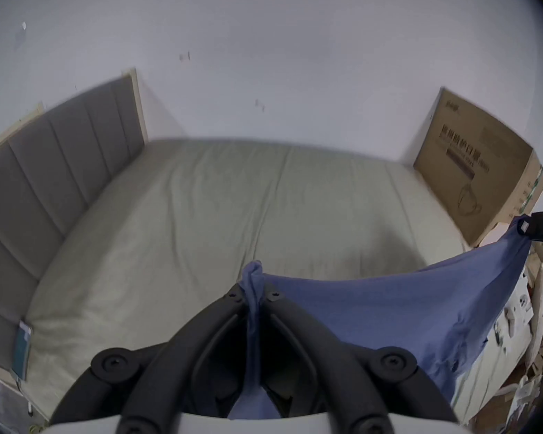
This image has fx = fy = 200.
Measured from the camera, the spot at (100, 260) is 0.37 m away.
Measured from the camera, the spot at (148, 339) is 0.28 m away.
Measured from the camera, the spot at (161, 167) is 0.66 m away.
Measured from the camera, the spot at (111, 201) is 0.51 m away.
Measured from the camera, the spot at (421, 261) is 0.48 m away.
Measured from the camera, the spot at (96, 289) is 0.31 m away.
